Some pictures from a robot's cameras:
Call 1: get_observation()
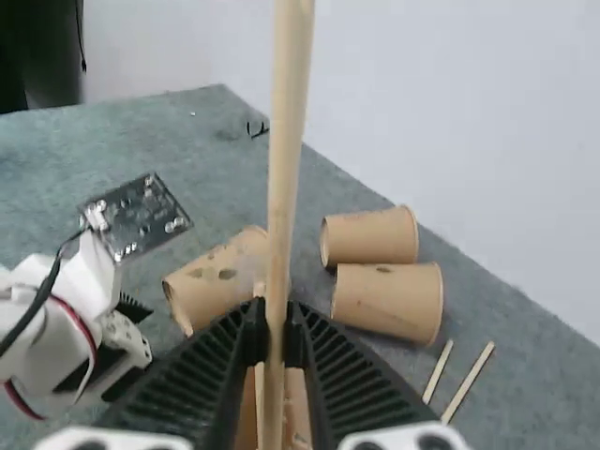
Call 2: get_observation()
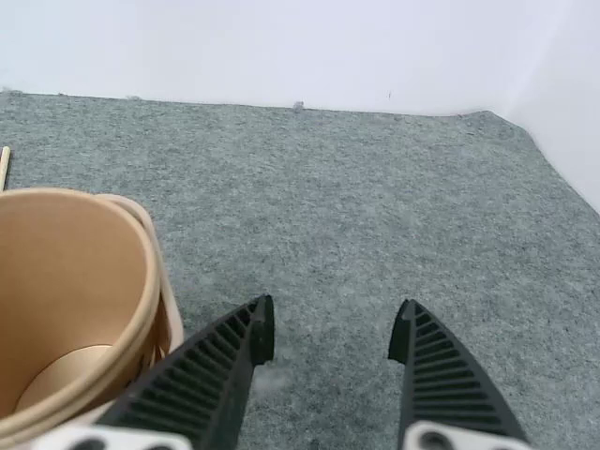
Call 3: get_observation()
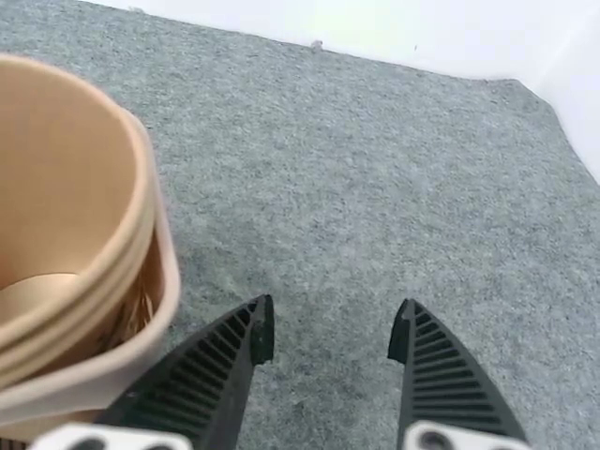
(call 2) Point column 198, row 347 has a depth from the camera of 0.102 metres.
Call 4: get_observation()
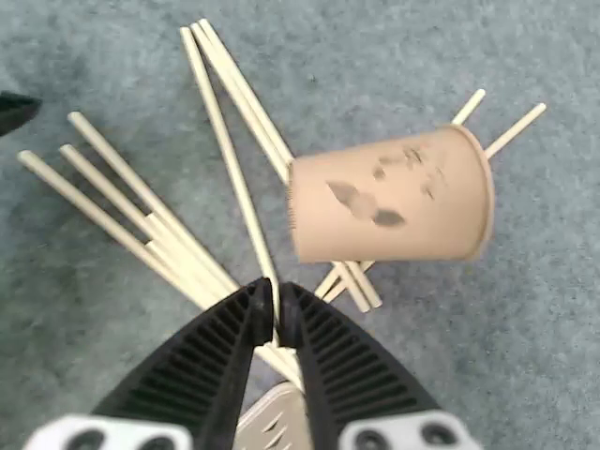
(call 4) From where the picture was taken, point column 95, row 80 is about 0.248 metres away.
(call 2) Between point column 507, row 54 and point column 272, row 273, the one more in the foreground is point column 272, row 273.
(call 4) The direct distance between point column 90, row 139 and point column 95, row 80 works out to 0.036 metres.
